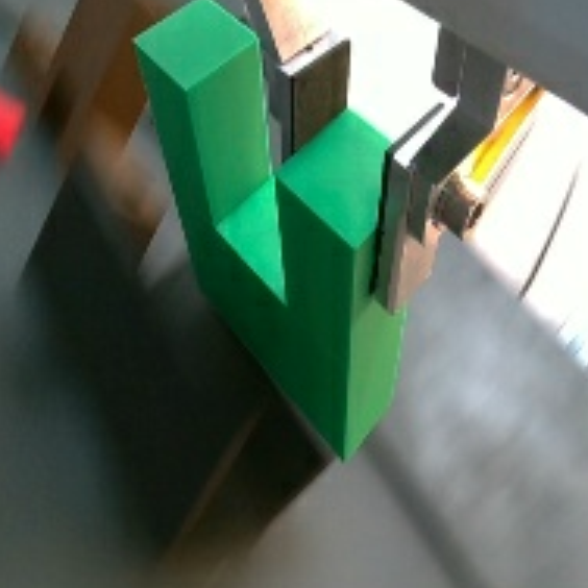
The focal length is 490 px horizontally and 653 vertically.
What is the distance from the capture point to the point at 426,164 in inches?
4.23

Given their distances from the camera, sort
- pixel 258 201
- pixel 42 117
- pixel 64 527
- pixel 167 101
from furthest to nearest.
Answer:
pixel 42 117 > pixel 258 201 > pixel 167 101 > pixel 64 527

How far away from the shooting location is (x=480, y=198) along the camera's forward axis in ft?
0.351

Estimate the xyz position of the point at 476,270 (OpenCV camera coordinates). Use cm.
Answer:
(17.3, -1.7, 45.5)

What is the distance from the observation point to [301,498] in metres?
0.248

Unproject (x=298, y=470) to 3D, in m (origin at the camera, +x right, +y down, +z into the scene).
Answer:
(0.002, 0.058, 0.213)

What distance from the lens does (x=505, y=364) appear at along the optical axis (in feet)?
1.319

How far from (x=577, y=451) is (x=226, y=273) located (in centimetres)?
31.3

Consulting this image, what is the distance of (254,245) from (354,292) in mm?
63

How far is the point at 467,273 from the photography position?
453mm

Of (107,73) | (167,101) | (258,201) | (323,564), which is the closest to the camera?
(167,101)

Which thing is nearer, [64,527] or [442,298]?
[64,527]

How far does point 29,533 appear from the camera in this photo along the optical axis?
0.136m

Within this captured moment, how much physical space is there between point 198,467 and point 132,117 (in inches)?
8.52

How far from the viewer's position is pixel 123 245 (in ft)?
0.596

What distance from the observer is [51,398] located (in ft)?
0.581

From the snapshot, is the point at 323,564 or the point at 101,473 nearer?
the point at 101,473

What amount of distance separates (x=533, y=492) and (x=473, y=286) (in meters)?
0.153

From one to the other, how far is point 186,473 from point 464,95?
0.114 meters

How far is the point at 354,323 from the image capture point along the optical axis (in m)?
0.140

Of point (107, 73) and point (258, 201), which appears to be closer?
point (258, 201)

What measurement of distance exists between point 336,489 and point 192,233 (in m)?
0.146

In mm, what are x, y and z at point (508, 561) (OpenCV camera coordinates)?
(148, 138, 320)
